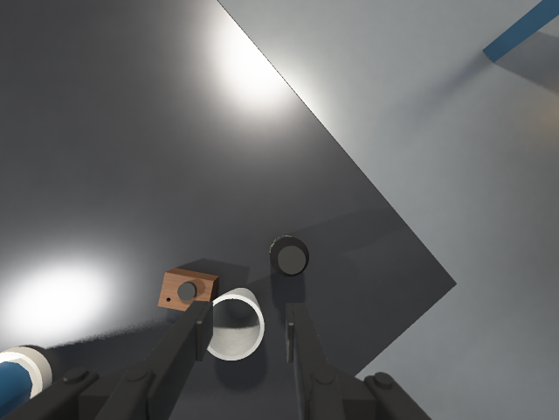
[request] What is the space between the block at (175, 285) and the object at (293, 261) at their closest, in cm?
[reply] 8.0
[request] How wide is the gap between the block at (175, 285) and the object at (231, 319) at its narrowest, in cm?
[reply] 1.0
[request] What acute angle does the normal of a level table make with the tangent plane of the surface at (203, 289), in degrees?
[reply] 90
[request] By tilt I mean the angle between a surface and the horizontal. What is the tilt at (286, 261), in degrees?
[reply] 0
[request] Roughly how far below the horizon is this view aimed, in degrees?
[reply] 86
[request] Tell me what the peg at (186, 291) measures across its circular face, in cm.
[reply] 2.3
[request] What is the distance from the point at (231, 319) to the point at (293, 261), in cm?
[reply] 15.5
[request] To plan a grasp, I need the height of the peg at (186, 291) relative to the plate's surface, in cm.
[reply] 0.9
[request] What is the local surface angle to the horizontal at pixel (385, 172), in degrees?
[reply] 0
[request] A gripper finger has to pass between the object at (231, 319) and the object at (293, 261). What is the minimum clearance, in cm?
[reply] 4.2
